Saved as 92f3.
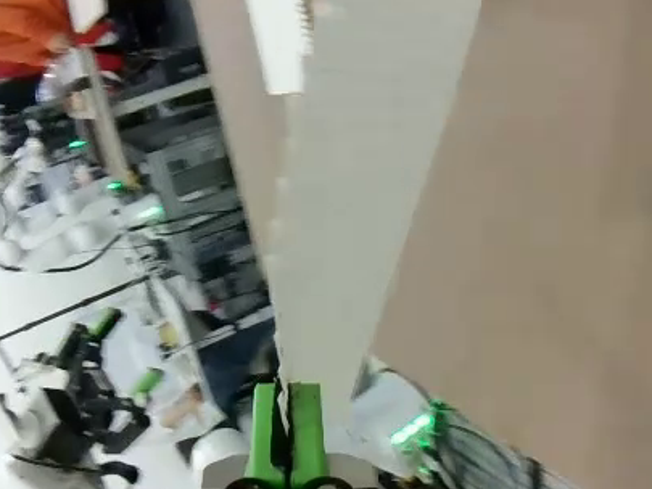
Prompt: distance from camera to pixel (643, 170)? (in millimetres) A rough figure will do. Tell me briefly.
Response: Close to 323 mm.

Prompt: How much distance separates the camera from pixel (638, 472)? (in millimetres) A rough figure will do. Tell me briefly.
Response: 401 mm from the camera.

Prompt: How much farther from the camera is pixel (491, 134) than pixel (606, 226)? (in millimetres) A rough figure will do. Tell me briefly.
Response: Roughly 66 mm farther from the camera.

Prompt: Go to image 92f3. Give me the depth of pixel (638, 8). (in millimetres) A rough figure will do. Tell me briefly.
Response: Depth: 282 mm.

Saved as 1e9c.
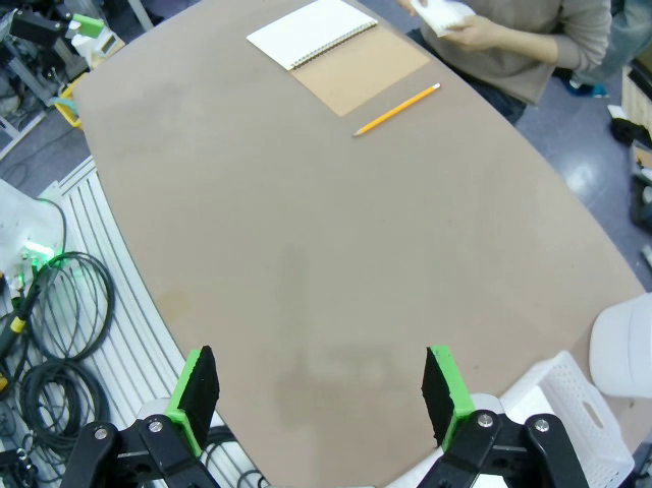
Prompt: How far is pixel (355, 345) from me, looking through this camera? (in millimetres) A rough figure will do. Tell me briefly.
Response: 440 mm, roughly.

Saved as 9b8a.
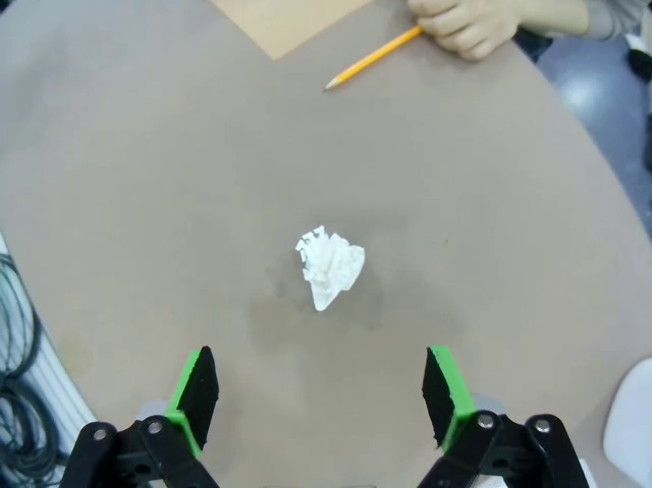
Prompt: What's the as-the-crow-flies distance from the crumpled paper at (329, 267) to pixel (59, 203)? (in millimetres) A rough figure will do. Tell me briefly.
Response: approx 302 mm

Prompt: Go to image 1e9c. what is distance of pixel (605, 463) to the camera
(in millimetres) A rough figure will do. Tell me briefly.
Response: Pixel (605, 463) sits about 334 mm away.

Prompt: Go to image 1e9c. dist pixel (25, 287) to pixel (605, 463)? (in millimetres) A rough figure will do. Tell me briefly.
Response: Approximately 1063 mm.

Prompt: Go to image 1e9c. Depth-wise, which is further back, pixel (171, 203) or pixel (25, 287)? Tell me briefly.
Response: That's pixel (25, 287).

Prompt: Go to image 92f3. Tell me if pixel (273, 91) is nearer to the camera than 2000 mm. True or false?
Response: True.

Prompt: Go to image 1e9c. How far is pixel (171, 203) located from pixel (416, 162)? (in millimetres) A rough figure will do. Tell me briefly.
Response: It comes to 364 mm.

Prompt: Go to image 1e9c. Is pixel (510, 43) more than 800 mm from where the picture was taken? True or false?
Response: False.

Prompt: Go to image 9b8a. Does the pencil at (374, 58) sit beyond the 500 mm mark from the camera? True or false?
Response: False.

